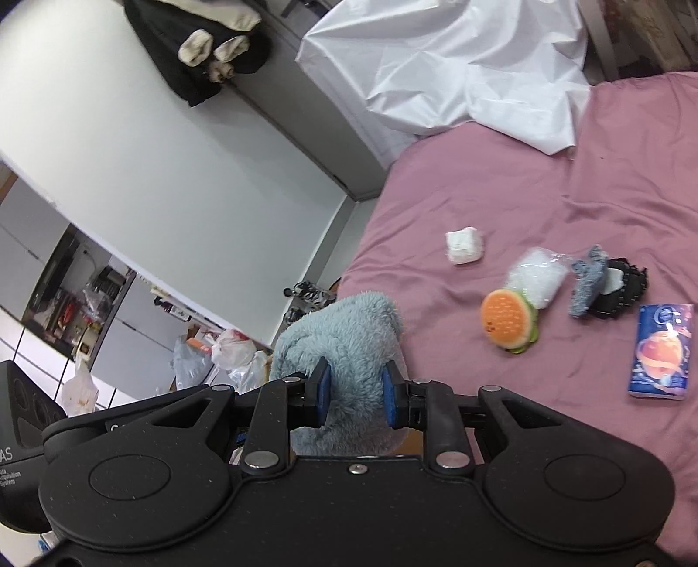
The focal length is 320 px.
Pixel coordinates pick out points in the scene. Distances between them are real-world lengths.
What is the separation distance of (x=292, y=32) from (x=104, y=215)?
99.0 cm

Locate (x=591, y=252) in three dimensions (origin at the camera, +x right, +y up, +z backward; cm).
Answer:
(21.5, 3.2, -24.2)

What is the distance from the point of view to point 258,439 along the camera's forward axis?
0.063 metres

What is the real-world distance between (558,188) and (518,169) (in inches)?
3.08

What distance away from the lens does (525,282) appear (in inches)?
10.91

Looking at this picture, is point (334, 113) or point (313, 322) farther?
point (334, 113)

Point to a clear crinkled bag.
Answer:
[537, 279]

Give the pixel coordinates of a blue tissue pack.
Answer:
(661, 351)

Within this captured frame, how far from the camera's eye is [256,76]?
46.46 inches

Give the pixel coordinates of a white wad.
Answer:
(465, 245)

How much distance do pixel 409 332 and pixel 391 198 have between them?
11.52 inches

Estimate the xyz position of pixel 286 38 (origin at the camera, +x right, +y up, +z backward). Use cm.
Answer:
(-27.0, 94.7, -95.3)

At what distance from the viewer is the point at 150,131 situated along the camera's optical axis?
104.1 centimetres

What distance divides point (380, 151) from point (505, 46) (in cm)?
45.2

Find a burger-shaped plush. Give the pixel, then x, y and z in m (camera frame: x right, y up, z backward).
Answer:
[508, 321], at (0.136, -0.030, -0.271)

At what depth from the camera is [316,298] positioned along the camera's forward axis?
1337mm

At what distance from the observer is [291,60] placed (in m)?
1.054

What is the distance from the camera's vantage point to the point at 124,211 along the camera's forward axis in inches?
39.78

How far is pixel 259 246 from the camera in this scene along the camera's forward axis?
1.412 m

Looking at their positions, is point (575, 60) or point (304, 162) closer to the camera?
point (575, 60)

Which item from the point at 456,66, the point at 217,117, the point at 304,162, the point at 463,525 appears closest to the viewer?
the point at 463,525
